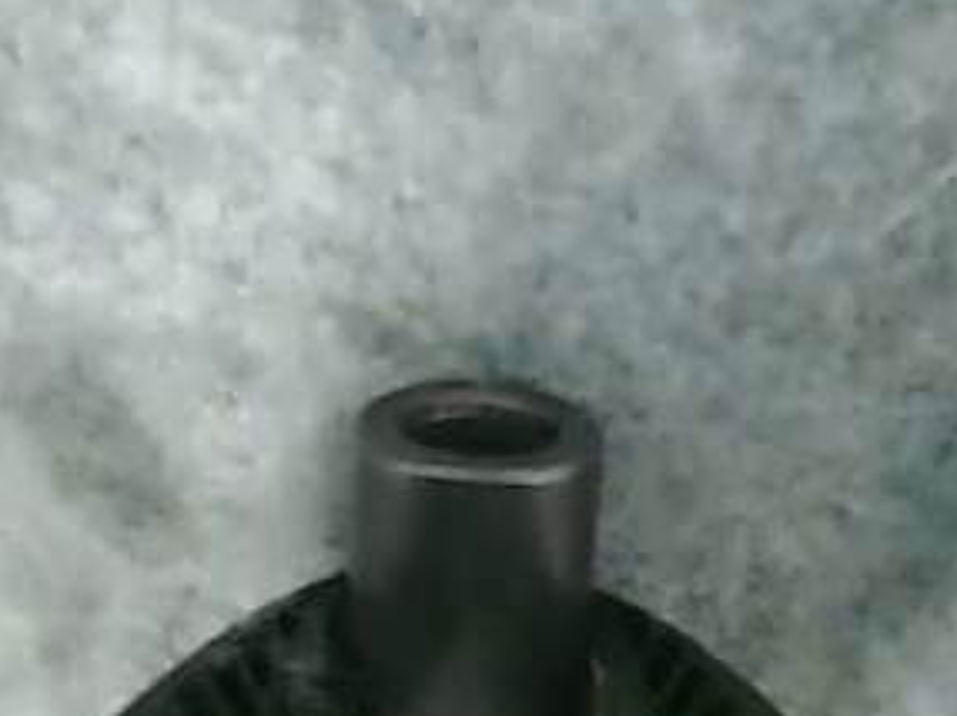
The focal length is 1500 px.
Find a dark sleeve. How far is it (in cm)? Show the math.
Position in the image: (473, 597)
Endpoints: (353, 632), (590, 632)
Size in the image = 590 − 353 = 237 px
Real size ≈ 1.7 cm
Depth = focal length × real size ÷ size in the image = 1500 × 1.7 ÷ 237 = 10.8 cm
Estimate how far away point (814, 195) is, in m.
0.110
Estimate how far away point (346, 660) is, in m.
0.112
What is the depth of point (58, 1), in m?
0.106
